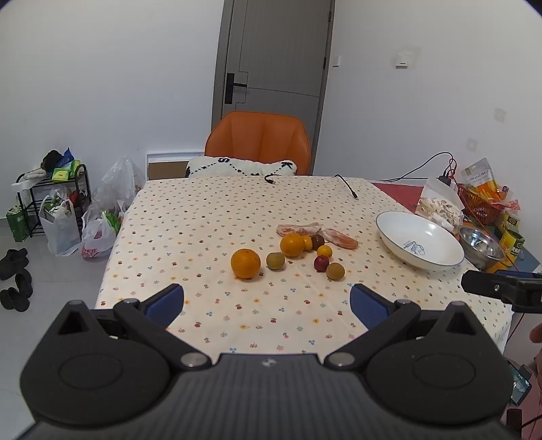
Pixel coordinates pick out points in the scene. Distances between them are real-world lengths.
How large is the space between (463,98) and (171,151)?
1.86 meters

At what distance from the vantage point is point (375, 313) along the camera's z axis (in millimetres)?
106

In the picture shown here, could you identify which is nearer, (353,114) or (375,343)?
(375,343)

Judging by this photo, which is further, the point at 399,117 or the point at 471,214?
the point at 399,117

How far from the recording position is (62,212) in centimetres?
123.5

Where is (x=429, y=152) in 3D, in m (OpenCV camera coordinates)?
(0.782, -0.359, 1.011)

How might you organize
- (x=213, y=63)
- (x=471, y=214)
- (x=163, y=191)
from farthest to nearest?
1. (x=213, y=63)
2. (x=471, y=214)
3. (x=163, y=191)

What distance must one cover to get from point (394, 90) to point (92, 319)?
1547mm

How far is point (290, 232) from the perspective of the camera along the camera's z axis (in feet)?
1.46

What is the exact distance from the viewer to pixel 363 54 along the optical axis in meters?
1.31

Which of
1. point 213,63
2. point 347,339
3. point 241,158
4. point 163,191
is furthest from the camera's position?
point 213,63

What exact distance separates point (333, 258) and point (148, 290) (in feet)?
0.96

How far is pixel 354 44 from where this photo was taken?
1.36 metres

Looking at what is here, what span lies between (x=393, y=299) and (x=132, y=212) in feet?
1.67

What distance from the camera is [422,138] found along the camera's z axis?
3.396ft

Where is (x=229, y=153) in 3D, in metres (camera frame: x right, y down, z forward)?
(-0.178, -0.332, 1.118)

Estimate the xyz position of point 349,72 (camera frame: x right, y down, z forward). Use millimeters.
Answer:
(575, -1094, 1495)

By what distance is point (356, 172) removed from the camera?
159.2 cm

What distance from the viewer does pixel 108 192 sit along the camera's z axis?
146.7 centimetres

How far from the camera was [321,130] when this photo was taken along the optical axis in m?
1.96

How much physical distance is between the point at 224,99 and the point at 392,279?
1.71m

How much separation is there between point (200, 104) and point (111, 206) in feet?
3.15

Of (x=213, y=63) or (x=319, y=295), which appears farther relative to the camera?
(x=213, y=63)
